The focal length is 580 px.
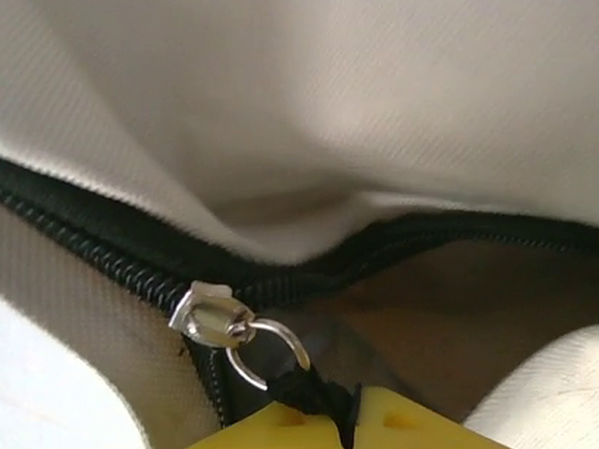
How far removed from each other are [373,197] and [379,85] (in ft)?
0.10

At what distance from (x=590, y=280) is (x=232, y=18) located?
0.12 metres

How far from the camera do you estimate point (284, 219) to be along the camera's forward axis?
16.7 centimetres

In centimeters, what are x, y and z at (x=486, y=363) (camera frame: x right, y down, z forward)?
(5.4, 4.0, 16.3)

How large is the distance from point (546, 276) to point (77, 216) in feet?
0.39

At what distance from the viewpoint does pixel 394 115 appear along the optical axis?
14.6cm

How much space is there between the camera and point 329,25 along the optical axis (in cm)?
15.0

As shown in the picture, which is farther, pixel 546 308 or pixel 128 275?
pixel 546 308

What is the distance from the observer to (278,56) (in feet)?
0.51

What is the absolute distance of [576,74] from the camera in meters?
0.13

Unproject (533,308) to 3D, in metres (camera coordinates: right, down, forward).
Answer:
(0.066, 0.024, 0.158)

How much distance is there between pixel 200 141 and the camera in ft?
0.54

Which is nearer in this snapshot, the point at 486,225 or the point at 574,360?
the point at 574,360

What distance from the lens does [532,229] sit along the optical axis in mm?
148

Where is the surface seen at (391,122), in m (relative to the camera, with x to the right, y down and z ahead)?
(0.024, -0.026, 0.147)

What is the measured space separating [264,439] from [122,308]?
0.208 ft

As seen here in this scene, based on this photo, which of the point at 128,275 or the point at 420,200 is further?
the point at 420,200

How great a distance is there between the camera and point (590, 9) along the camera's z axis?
129mm

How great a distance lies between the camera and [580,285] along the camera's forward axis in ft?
0.50

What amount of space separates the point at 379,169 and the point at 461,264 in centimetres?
3.8

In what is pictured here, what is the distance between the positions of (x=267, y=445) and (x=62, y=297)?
7.1 centimetres
